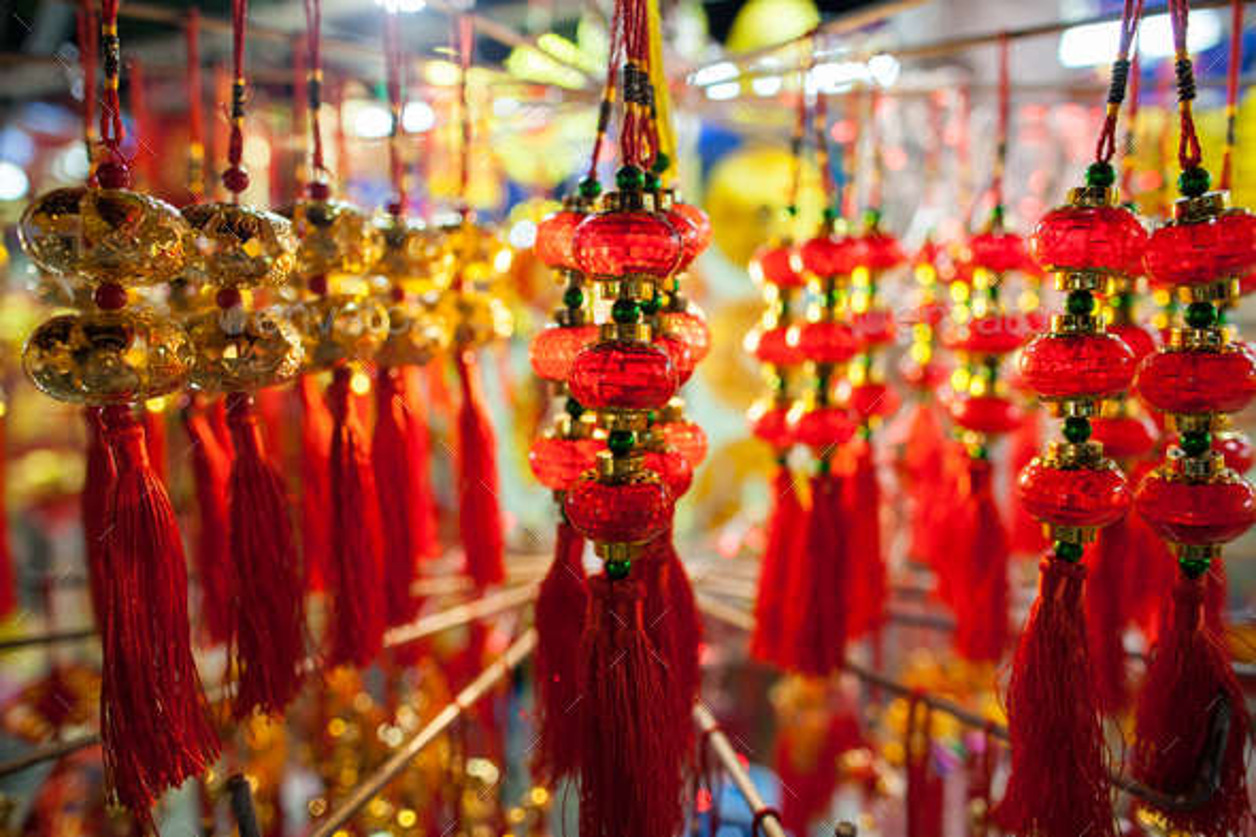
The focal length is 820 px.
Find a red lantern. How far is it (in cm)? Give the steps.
Location: (1078, 365)
Opposite edges: (1020, 365), (1135, 367)
Apparent size = √((1135 − 1020)² + (367 − 365)²) = 115 px
Real size ≈ 3.2 cm
Depth = focal length × real size ÷ apparent size = 820 × 3.2 ÷ 115 = 22.8 cm
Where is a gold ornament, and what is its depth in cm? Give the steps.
Location: (107, 237)
Opposite edges: (20, 226), (194, 248)
Apparent size = √((194 − 20)² + (248 − 226)²) = 175 px
Real size ≈ 4.1 cm
Depth = focal length × real size ÷ apparent size = 820 × 4.1 ÷ 175 = 19.2 cm
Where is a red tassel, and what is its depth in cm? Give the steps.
Location: (147, 637)
Opposite edges: (126, 407), (152, 825)
Apparent size = √((152 − 126)² + (825 − 407)²) = 419 px
Real size ≈ 10.5 cm
Depth = focal length × real size ÷ apparent size = 820 × 10.5 ÷ 419 = 20.5 cm
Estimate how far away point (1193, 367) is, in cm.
22.2
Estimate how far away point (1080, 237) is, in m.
0.224
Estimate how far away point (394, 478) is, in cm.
28.8
